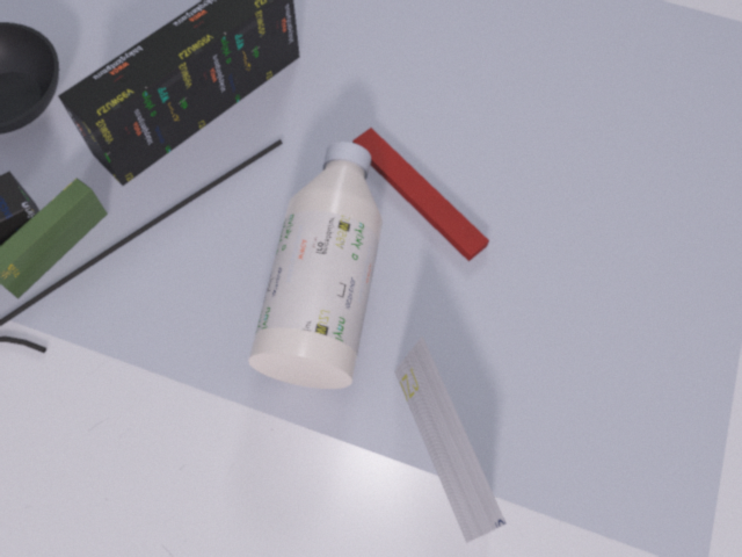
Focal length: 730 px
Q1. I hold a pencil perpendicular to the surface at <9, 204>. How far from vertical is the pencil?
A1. Approx. 0°

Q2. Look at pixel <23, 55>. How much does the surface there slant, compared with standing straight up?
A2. Approx. 41°

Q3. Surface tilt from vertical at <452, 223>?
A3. Approx. 90°

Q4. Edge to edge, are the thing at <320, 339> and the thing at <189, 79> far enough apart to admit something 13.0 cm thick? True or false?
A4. False

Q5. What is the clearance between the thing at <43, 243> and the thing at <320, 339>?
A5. Approx. 12.6 cm

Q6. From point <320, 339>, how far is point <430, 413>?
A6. Approx. 7.9 cm

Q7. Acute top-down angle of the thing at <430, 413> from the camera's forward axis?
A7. Approx. 23°

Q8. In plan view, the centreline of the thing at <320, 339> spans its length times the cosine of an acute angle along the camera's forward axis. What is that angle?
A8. Approx. 8°

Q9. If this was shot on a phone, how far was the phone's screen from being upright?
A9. Approx. 66°

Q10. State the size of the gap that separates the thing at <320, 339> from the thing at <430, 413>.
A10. Approx. 2.8 cm

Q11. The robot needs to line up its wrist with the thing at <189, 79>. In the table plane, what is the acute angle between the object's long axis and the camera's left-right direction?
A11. Approx. 44°

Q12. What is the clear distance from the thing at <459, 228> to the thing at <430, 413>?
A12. Approx. 7.9 cm

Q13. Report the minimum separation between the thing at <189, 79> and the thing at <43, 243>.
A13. Approx. 2.1 cm

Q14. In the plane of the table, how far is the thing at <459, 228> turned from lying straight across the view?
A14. Approx. 49°

